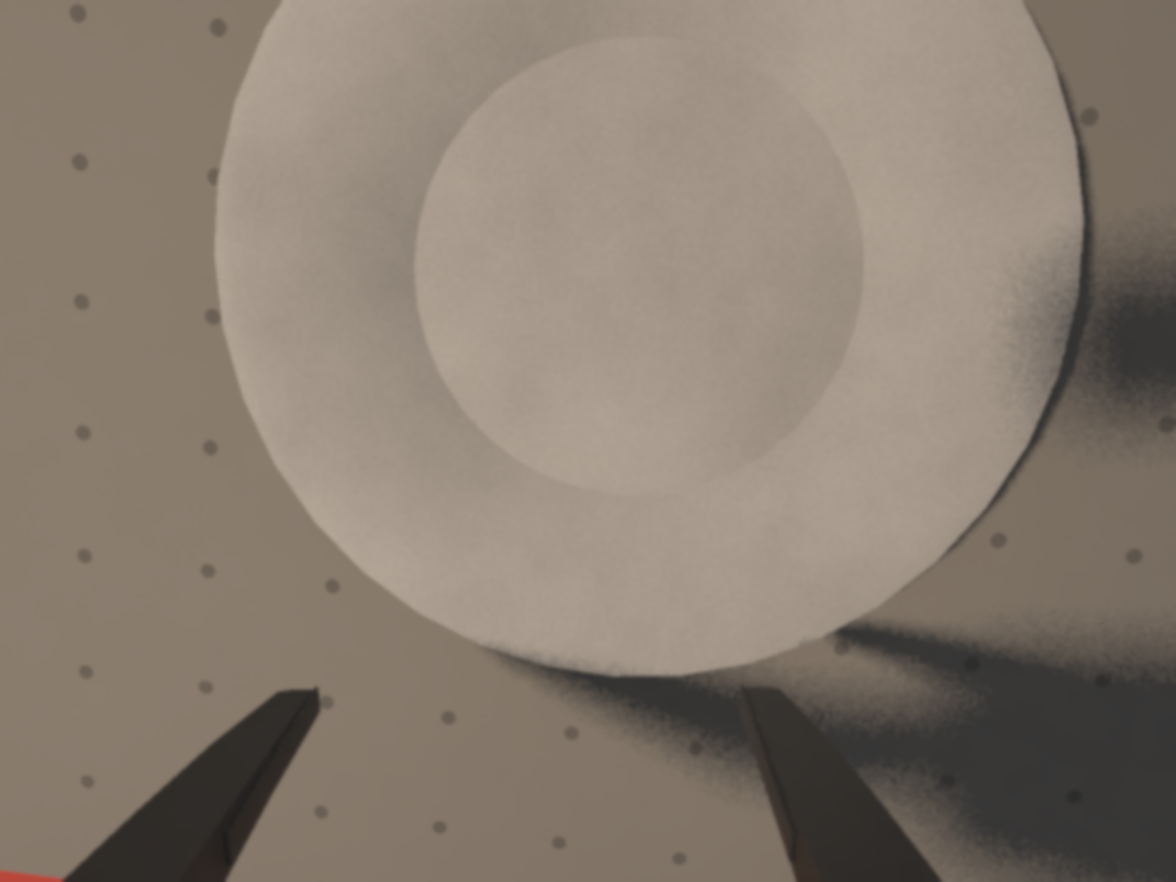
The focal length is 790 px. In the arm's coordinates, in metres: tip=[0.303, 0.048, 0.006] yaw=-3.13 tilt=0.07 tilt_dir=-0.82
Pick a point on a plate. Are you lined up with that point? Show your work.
Plate: pixel (647, 304)
Going straight down, the gripper lands at: (546, 629)
Error right in the image ≈ 0.020 m
Error up in the image ≈ 0.062 m
Image right, in the arm's axes = (cos(yaw), sin(yaw)) = (cos(-3.13), sin(-3.13)) = (-1.000, -0.012)
Image up, in the arm's axes = (-sin(yaw), cos(yaw)) = (0.012, -1.000)
Move = error right · image right + error up · image up = 0.020 · (-1.000, -0.012) + 0.062 · (0.012, -1.000) = (-0.019, -0.062) m
New position = tip + move = (0.303, 0.048) + (-0.019, -0.062) = (0.284, -0.014) m
Distance to move = √((-0.019)² + (-0.062)²) = 0.065 m
Lined up (within 0.02 m)? 0.065 ≥ 0.02, so no
